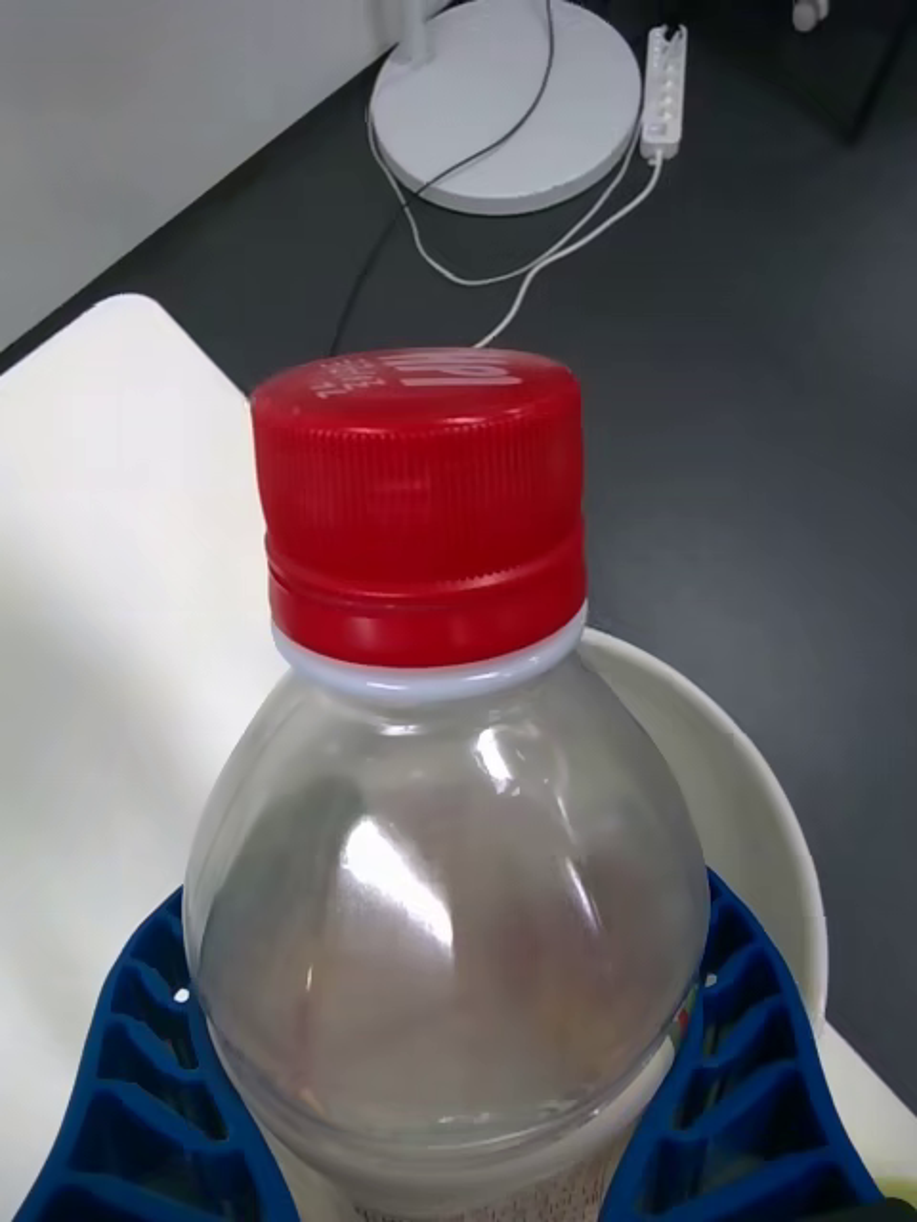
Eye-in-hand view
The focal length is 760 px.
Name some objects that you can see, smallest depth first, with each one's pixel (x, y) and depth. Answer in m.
- white bowl: [747, 827]; 0.265 m
- white power strip: [665, 62]; 1.572 m
- white round lamp base: [484, 67]; 1.635 m

